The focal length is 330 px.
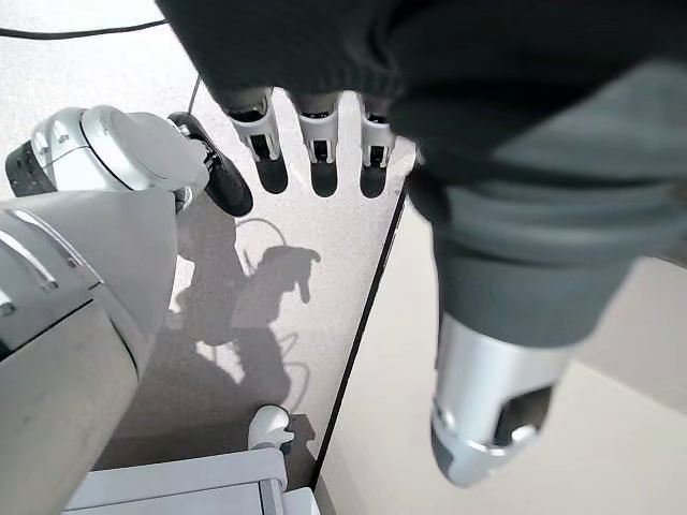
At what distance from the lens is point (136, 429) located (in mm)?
781

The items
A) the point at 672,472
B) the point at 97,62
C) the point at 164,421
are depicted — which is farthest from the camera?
the point at 164,421

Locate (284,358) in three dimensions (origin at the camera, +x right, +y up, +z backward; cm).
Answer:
(-13.2, -19.3, -83.6)

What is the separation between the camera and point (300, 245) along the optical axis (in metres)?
0.758

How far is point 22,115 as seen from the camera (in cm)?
52.4

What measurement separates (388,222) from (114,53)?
59.1cm

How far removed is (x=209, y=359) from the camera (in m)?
0.780

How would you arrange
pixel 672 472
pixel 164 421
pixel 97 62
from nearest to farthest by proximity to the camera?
pixel 672 472 → pixel 97 62 → pixel 164 421

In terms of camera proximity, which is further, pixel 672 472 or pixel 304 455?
pixel 304 455

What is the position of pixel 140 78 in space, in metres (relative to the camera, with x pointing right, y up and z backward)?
(-0.328, 0.340, -0.560)

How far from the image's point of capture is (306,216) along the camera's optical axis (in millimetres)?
742

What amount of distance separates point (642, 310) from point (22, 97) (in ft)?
2.896

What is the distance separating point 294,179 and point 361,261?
0.248 m

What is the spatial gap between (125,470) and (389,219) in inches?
29.88

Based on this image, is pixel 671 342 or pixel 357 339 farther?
pixel 357 339

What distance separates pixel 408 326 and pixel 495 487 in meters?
0.309

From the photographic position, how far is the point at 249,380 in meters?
0.826

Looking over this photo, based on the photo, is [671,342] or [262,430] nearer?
[671,342]

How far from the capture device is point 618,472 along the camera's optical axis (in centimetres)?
34.5

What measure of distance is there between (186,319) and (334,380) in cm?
40.8

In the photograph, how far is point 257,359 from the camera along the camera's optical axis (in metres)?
0.815

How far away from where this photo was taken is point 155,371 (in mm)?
750

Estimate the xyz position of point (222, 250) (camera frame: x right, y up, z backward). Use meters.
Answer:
(-0.245, 0.070, -0.710)
